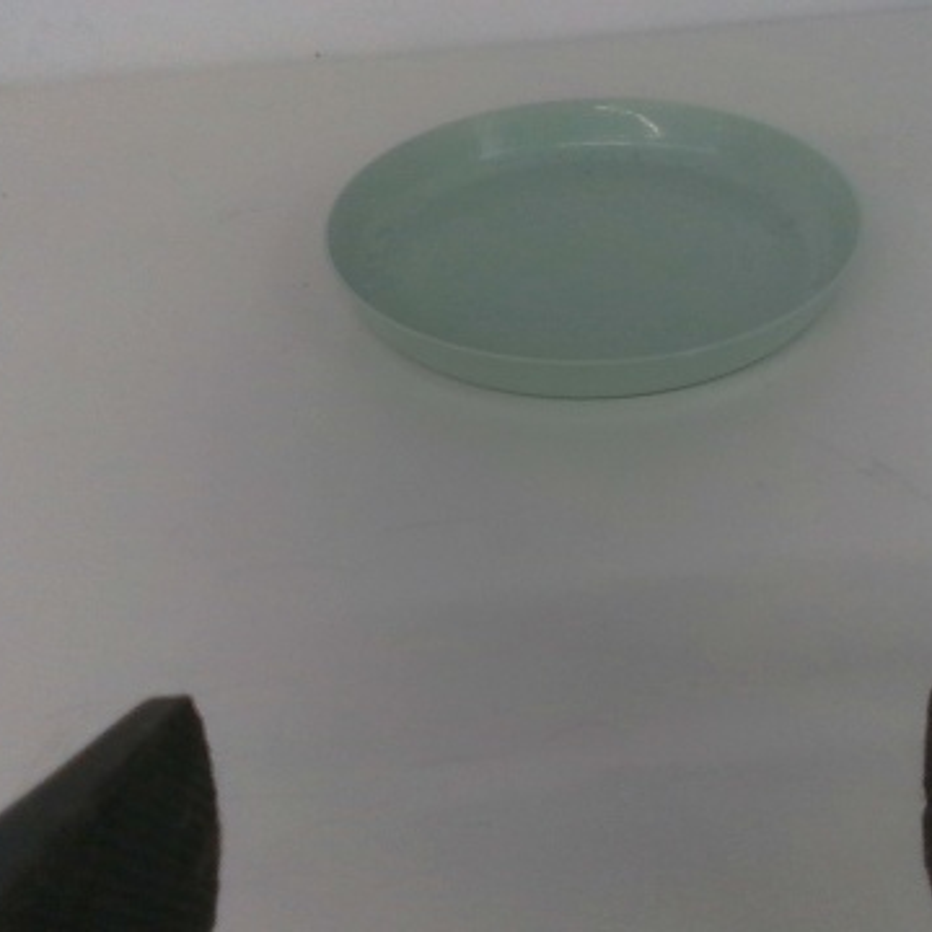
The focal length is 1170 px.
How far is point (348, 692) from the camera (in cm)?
27.9
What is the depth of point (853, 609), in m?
0.290
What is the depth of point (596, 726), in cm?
26.7
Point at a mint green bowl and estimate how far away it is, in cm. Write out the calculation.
Pixel: (596, 244)
Endpoints: (327, 248), (853, 248)
Size in the image = 853 - 327 = 526 px
Real size: about 18.3 cm
Depth = focal length * real size / size in the image = 1170 * 18.3 / 526 = 40.7 cm
